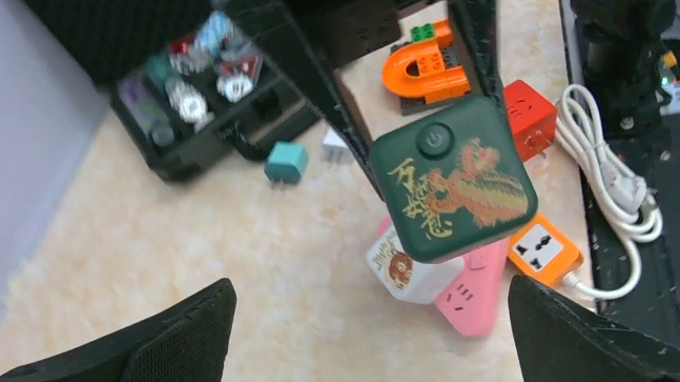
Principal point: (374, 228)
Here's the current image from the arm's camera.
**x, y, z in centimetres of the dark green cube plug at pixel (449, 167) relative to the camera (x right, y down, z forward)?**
(3.0, -2.4, 18.2)

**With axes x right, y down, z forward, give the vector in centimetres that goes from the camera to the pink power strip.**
(8.3, 6.6, 40.4)

